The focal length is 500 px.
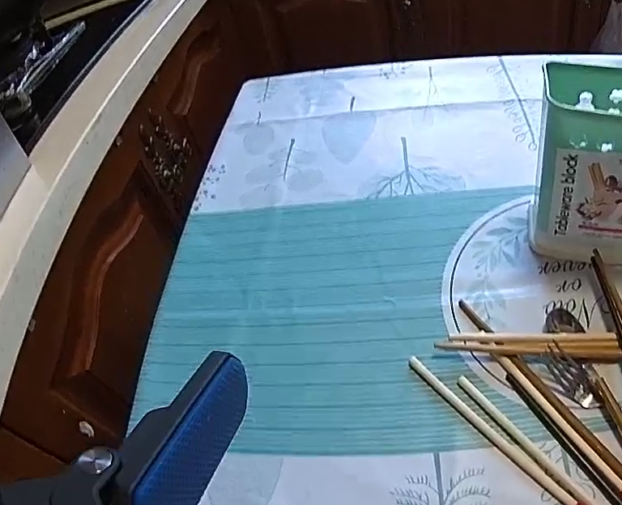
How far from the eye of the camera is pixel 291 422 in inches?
12.93

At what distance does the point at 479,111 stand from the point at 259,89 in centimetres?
28.0

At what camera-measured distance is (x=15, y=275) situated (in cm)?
35.5

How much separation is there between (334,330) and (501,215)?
0.169 m

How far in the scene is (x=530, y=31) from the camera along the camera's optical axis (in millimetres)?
824

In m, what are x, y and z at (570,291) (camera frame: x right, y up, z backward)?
(0.190, -0.031, -0.332)

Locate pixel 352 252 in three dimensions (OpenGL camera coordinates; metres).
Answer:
(0.034, 0.000, -0.409)

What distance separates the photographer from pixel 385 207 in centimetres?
43.1

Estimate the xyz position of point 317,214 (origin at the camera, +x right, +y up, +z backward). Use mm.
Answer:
(6, 33, -444)

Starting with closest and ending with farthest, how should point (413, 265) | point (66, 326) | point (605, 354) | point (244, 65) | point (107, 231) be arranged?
1. point (605, 354)
2. point (413, 265)
3. point (66, 326)
4. point (107, 231)
5. point (244, 65)

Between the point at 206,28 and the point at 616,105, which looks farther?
the point at 206,28

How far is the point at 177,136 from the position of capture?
68.0cm

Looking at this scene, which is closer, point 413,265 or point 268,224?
point 413,265

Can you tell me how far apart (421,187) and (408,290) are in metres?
0.112

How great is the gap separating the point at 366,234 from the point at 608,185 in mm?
202

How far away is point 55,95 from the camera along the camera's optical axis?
1.754 feet

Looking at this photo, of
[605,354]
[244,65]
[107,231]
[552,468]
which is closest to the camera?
[552,468]

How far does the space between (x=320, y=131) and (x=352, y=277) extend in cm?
19.8

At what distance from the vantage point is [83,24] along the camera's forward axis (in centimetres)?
67.5

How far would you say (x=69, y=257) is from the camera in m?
0.446

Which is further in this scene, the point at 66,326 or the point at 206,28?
the point at 206,28

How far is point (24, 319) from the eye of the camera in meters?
0.361

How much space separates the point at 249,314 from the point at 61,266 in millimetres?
197
